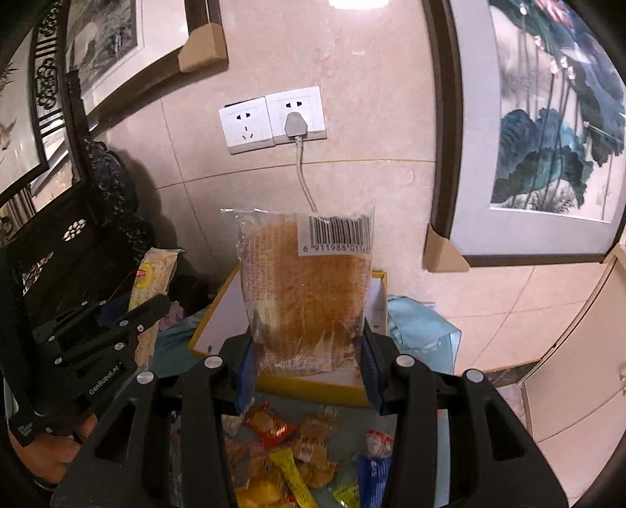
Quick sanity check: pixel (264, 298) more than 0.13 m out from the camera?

Nope.

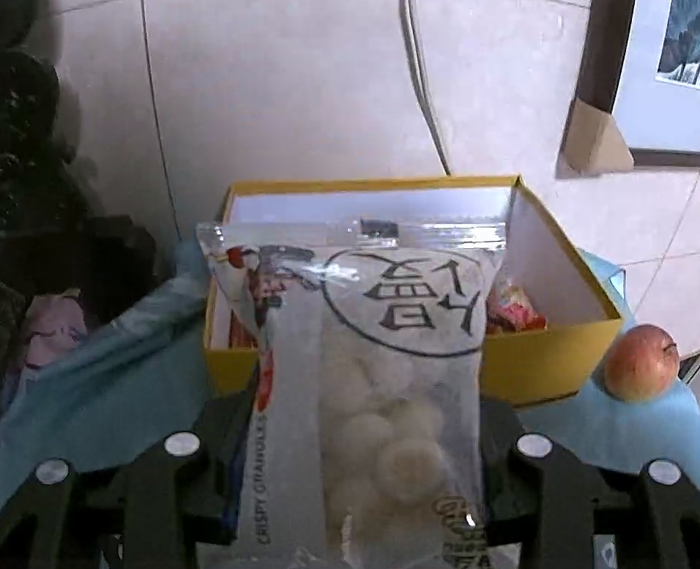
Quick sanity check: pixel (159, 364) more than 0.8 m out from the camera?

Nope.

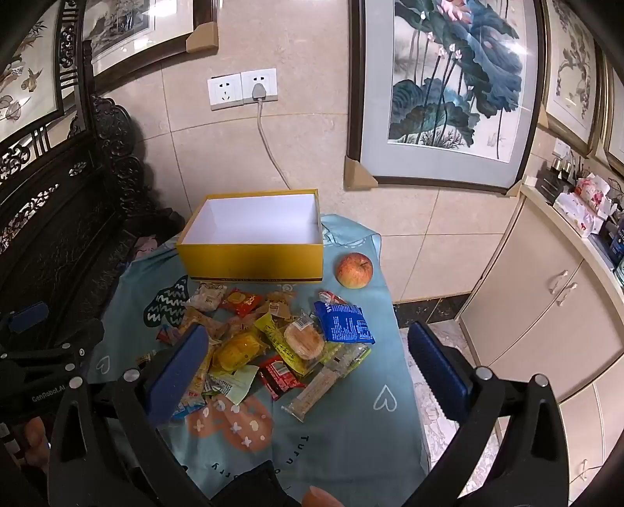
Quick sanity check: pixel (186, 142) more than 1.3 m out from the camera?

Nope.

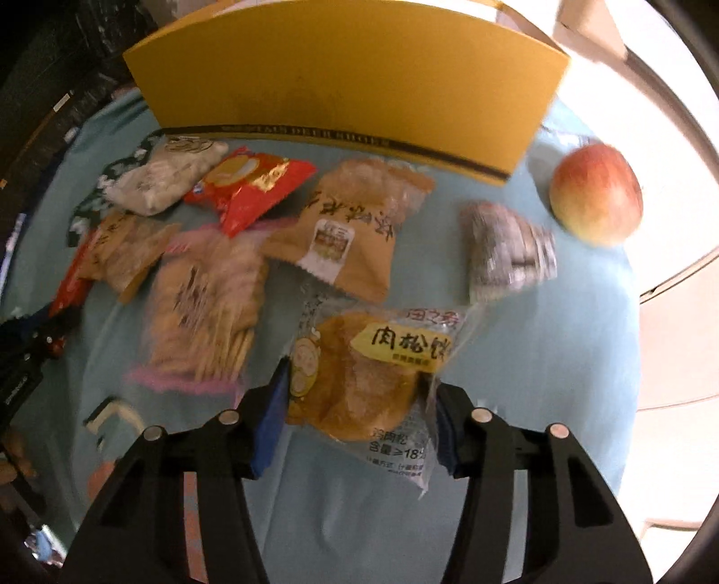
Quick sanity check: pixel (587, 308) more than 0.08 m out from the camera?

Yep.

